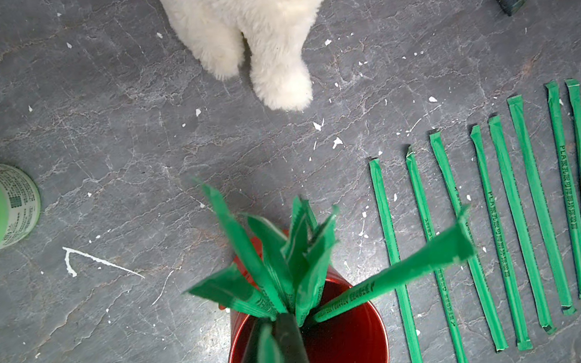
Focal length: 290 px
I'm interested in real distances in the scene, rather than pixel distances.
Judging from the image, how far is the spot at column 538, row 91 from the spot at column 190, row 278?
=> 16.1 in
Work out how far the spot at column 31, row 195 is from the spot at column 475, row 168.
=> 16.1 in
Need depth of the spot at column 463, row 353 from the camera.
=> 12.9 in
